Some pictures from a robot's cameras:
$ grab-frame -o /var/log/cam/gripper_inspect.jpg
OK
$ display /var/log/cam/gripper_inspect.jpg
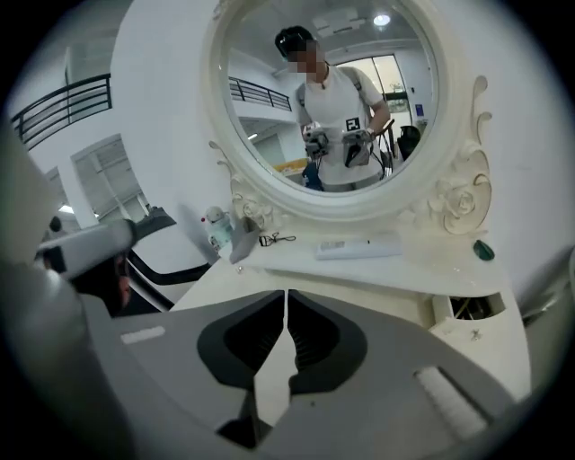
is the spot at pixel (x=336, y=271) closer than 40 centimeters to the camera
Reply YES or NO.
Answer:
YES.
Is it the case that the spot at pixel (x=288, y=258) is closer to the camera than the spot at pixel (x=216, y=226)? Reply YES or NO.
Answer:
YES.
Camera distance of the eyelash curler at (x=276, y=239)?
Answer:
Approx. 38.5 centimeters.
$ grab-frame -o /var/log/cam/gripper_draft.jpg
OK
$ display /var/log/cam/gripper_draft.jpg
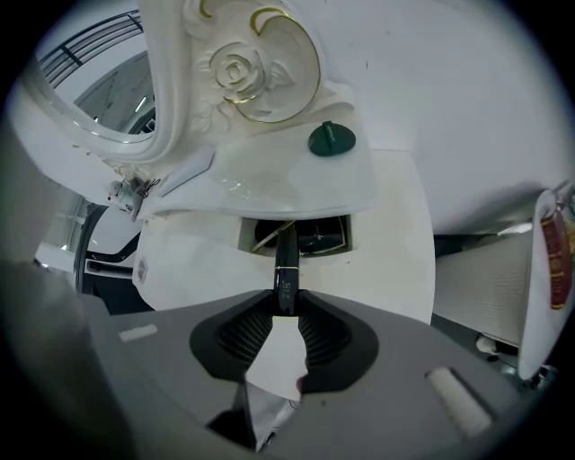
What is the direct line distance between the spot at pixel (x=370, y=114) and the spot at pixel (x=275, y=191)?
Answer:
Approx. 18.8 centimeters.
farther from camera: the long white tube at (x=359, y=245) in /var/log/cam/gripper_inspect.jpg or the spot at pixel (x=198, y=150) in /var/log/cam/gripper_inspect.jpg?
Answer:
The spot at pixel (x=198, y=150) in /var/log/cam/gripper_inspect.jpg.
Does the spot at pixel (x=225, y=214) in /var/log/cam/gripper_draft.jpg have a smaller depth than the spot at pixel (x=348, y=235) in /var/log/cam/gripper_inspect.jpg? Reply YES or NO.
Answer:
YES.
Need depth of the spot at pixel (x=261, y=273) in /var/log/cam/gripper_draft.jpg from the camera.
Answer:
Approx. 21.8 centimeters.
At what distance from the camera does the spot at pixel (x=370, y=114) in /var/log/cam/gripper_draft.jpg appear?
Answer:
Approx. 15.0 centimeters.
